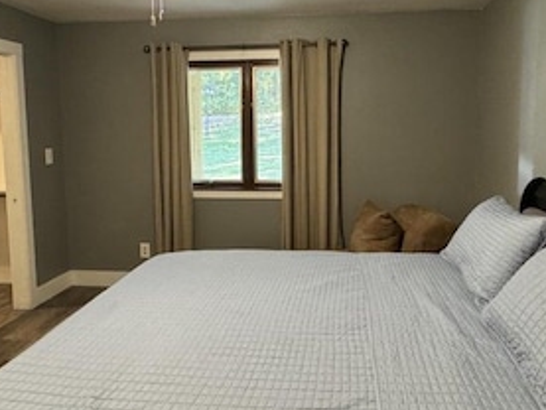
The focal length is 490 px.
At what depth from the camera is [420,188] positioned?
13.5ft

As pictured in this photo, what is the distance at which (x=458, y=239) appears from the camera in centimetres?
240

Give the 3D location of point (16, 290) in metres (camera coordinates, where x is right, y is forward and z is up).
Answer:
(-2.04, 4.02, -0.67)

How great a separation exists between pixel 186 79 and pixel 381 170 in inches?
71.9

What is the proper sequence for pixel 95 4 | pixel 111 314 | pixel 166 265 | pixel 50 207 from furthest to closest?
1. pixel 50 207
2. pixel 95 4
3. pixel 166 265
4. pixel 111 314

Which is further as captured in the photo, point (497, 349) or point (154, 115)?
point (154, 115)

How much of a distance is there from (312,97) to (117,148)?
180 centimetres

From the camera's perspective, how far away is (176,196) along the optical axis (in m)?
4.32

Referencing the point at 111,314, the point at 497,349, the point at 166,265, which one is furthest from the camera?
the point at 166,265

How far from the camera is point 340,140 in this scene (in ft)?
13.4

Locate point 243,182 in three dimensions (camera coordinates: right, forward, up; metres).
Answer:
(-0.26, 4.39, 0.22)

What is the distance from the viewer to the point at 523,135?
2.91m

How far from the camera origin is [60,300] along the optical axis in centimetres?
422

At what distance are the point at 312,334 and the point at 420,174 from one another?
2743 millimetres

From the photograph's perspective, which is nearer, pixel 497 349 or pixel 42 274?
pixel 497 349

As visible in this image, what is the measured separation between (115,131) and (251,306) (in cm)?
299

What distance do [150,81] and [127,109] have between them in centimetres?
33

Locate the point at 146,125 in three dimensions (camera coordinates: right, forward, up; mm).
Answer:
(-1106, 4346, 719)

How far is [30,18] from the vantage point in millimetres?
3940

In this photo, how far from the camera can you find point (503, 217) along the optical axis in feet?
6.91

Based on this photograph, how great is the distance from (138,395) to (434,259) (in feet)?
5.66

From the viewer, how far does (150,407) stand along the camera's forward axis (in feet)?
4.16

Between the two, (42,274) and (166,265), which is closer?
(166,265)
